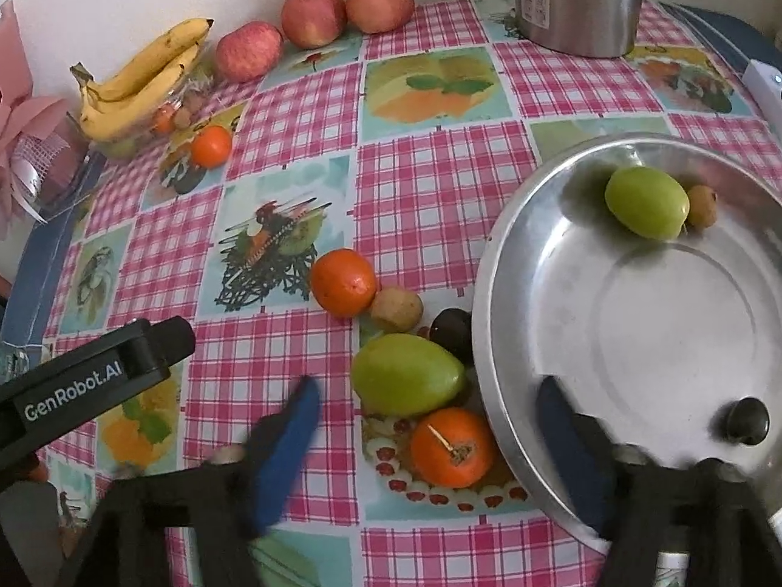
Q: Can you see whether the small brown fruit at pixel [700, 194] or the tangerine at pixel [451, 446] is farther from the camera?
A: the small brown fruit
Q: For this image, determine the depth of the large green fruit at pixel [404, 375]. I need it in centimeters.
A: roughly 15.2 centimeters
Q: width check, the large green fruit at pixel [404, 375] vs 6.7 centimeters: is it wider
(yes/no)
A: no
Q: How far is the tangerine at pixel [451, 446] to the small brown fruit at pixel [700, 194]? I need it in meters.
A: roughly 0.199 meters
